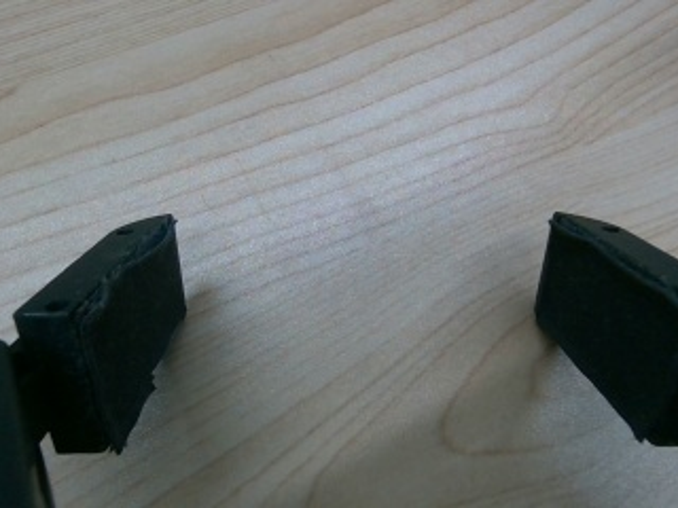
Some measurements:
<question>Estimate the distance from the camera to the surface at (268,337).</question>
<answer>3.9 inches</answer>
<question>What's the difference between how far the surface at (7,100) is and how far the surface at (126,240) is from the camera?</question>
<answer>1.7 inches</answer>
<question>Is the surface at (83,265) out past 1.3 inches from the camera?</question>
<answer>yes</answer>
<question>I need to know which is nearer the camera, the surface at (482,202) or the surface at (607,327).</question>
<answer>the surface at (607,327)</answer>
